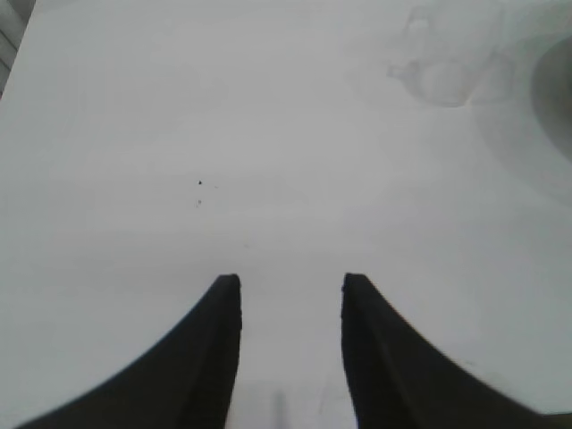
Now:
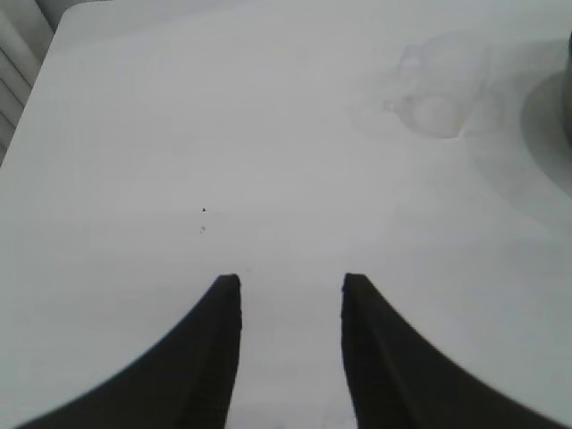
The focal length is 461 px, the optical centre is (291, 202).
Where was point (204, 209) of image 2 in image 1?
[200, 182]
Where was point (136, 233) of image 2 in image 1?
[130, 206]
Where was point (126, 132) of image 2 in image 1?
[117, 98]
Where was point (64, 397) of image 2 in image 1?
[62, 372]
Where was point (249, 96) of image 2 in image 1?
[247, 59]
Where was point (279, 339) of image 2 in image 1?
[278, 315]
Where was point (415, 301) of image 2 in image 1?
[416, 277]
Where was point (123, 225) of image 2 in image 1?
[117, 197]
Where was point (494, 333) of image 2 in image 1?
[496, 310]
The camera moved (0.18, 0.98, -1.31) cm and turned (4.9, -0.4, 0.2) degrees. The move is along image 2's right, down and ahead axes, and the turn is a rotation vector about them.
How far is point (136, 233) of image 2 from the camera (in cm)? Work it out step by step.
Same point in image 1: (130, 206)
Lens distortion: small
Corrected for the turn = (130, 206) rotated by (-4.9, 0.4, -0.2) degrees = (133, 246)
Parallax in y = 246 - 233 = 13 px
Pixels from centre = 246 - 202 = 44 px
Depth = (focal length · move down - pixels from centre · move ahead) / parallax = (461 · 0.98 - 44 · (-1.31)) / 13 = (451.78 - (-57.64)) / 13 = 509.42 / 13 = 39.2 cm
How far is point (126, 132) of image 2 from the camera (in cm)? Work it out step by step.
Same point in image 1: (117, 98)
Lens distortion: small
Corrected for the turn = (117, 98) rotated by (-4.9, 0.4, -0.2) degrees = (123, 140)
Parallax in y = 140 - 132 = 8 px, too small to triangulate
Estimated depth ≈ 46.8 cm
